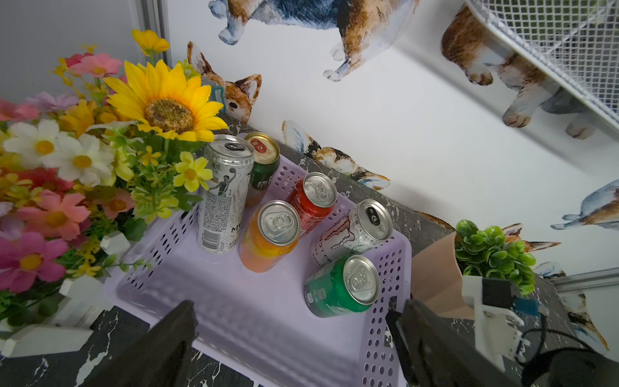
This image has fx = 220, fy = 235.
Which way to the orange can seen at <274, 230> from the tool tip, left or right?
left
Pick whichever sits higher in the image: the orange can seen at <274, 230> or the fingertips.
the orange can seen at <274, 230>
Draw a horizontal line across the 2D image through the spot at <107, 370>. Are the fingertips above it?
yes
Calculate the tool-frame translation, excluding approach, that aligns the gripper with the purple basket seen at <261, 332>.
5.7 centimetres left, 20.9 centimetres down
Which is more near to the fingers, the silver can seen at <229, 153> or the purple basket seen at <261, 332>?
the silver can
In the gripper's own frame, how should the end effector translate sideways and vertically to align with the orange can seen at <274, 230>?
3.4 centimetres left, 6.9 centimetres down
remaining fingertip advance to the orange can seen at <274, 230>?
14.7 centimetres
